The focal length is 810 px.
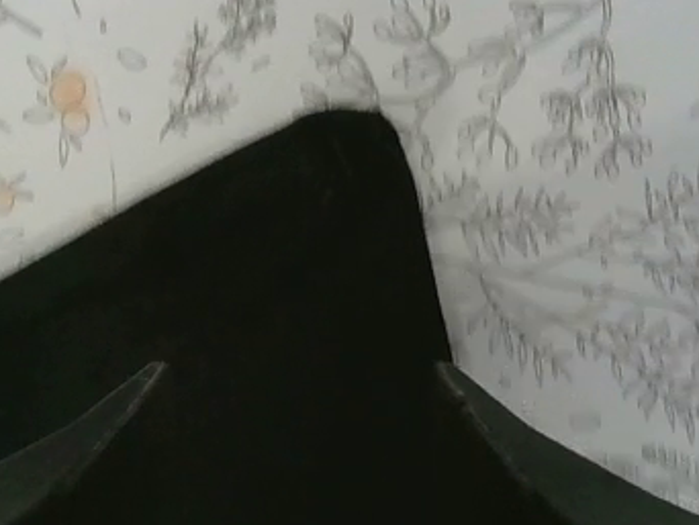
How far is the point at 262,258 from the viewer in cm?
24.2

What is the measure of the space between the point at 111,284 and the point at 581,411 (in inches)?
5.80

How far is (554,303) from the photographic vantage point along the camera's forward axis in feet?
0.755

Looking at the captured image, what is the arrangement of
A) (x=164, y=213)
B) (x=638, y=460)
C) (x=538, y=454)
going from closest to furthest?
(x=538, y=454)
(x=638, y=460)
(x=164, y=213)

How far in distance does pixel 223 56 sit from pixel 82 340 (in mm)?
101

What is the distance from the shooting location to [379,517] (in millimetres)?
235

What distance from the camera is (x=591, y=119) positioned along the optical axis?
228 millimetres

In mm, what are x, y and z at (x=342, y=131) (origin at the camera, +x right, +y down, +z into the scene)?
(-2, -38, 236)

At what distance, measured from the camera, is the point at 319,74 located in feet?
0.795

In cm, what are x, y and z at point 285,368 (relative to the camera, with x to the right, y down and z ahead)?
(-2.0, 3.2, 24.1)

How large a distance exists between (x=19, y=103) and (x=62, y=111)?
16 mm

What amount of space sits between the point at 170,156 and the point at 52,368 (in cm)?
8.0

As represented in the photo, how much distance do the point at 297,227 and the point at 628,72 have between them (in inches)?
4.04

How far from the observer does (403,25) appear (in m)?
0.238

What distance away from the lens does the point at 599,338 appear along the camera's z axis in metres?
0.228

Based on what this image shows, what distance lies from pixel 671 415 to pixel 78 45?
212 mm

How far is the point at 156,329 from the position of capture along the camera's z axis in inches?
9.84

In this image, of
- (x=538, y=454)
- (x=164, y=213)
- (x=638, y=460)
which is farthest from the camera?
(x=164, y=213)

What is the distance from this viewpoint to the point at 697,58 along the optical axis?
0.223 meters

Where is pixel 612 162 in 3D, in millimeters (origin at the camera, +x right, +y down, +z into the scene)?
(73, -28, 227)

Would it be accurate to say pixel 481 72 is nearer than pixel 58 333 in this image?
Yes

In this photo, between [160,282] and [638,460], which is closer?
[638,460]

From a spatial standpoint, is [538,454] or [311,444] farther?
[311,444]
